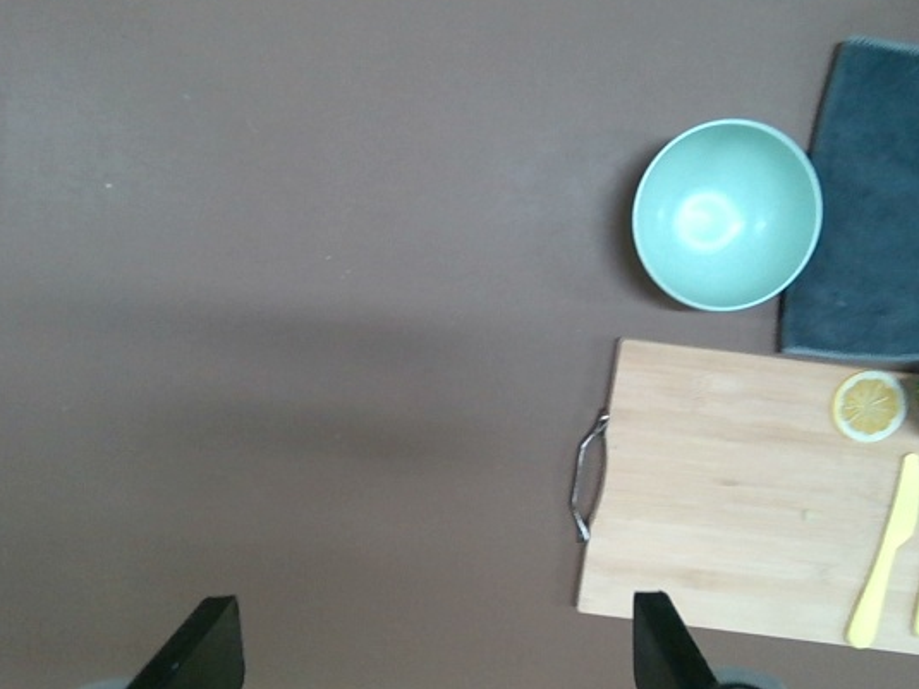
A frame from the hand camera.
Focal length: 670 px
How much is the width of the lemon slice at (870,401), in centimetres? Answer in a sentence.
A grasp on the lemon slice at (870,401) requires a jaw opening of about 5.7cm.
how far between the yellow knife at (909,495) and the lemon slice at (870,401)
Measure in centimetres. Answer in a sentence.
Between the yellow knife at (909,495) and the lemon slice at (870,401), the distance is 8.9cm.
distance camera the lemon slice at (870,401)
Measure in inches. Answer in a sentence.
From the viewpoint of this photo, the lemon slice at (870,401) is 20.7in away.
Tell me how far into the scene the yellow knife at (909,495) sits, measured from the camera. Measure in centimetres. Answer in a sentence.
The yellow knife at (909,495) is at a depth of 53.9cm.
